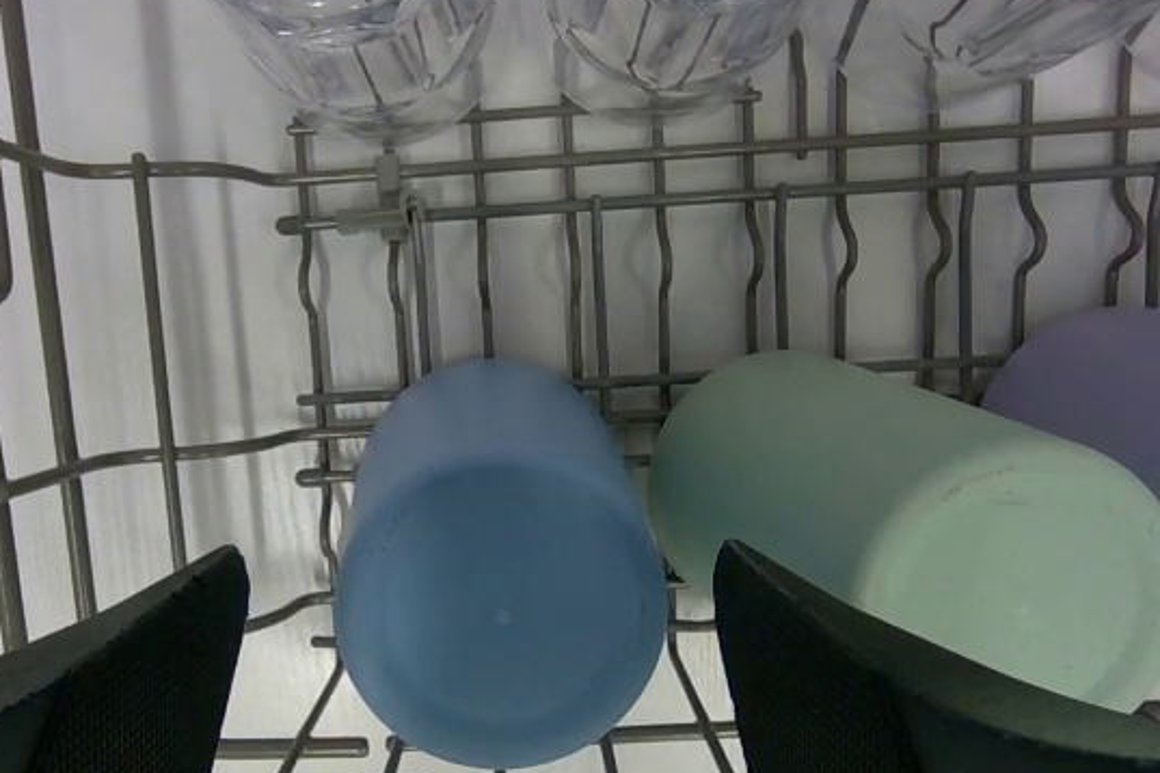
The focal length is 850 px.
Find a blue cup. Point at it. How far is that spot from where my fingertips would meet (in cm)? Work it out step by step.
Where the fingertips would meet: at (471, 562), depth ≈ 14.9 cm
Blue cup: at (500, 599), depth ≈ 15.0 cm
Forward = object depth - fingertip depth = 15.0 - 14.9 = 0.1 cm
Right of the fingertips ≈ 0.5 cm
Down from the fingertips ≈ 0.7 cm
Straight-line distance = √(forward² + right² + down²) = √(0.1² + 0.5² + 0.7²) = 0.9 cm
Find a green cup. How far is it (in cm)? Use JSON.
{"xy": [983, 534], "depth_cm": 14.5}
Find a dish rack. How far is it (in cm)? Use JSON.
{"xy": [394, 214], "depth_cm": 27.3}
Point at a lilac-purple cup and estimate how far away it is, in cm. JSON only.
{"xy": [1081, 383], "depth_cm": 23.2}
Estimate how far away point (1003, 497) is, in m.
0.144
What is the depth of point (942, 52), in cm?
23.4
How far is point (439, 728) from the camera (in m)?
0.154
